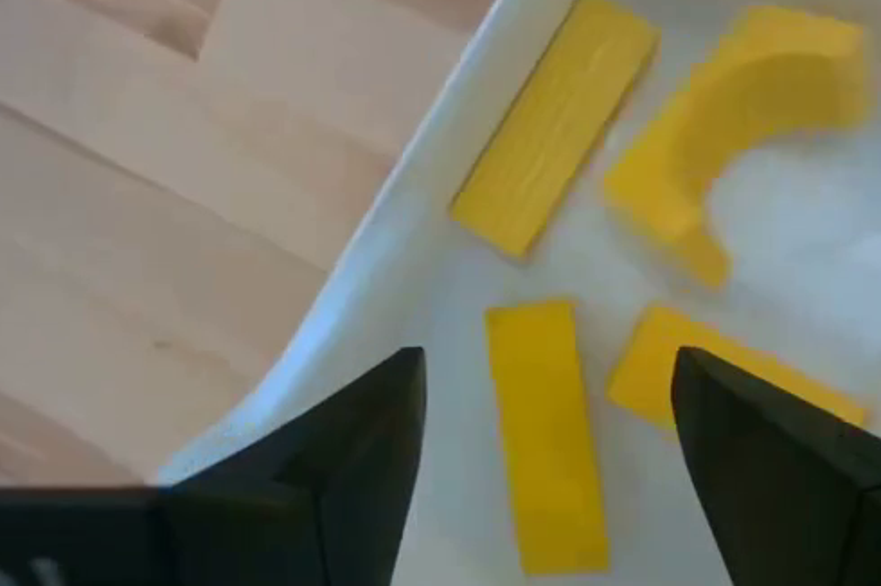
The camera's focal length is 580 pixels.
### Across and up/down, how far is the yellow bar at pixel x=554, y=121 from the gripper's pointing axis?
0.7cm to the right and 3.8cm up.

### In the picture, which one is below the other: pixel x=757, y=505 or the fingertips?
Pixel x=757, y=505.

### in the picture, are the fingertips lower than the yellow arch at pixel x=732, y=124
Yes.

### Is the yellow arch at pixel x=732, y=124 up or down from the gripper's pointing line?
Up.

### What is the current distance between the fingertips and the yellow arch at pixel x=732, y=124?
Approximately 8.8cm.

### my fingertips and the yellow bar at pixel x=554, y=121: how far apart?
8.9cm.

